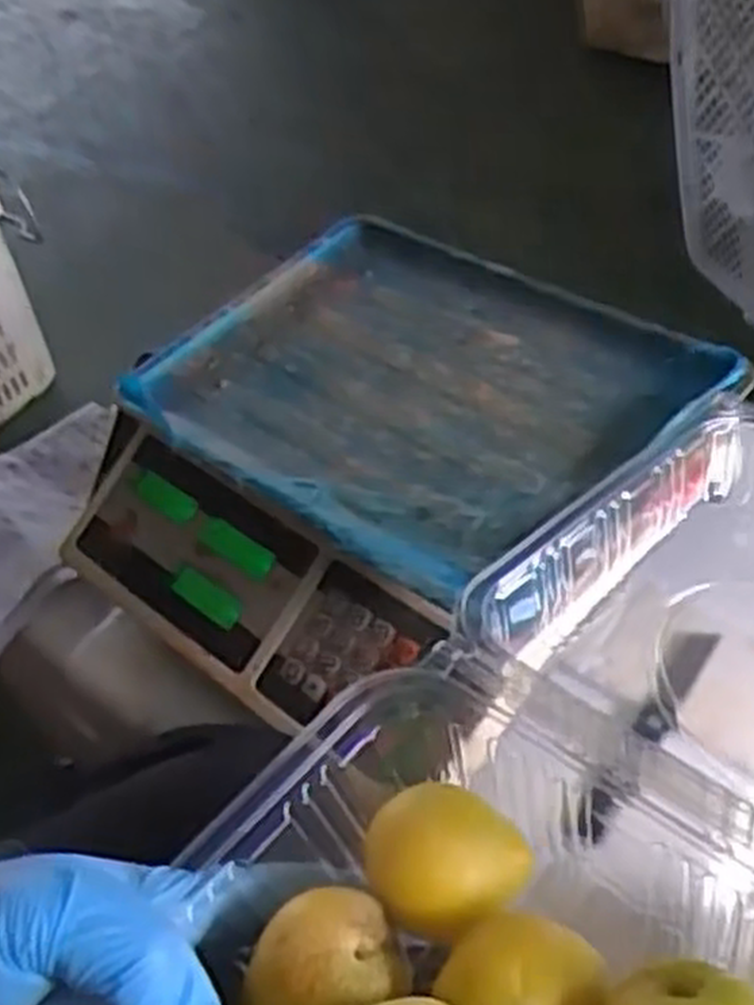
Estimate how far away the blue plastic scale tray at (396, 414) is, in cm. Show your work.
Opposite edges: (119, 390), (749, 367)
Actual size ≈ 39.9 cm
Size in the image = sqrt((749 - 119)^2 + (390 - 367)^2) = 630 px
Focal length ≈ 1060 px
Distance from the camera = focal length * actual size / size in the image = 1060 * 39.9 / 630 = 67.1 cm
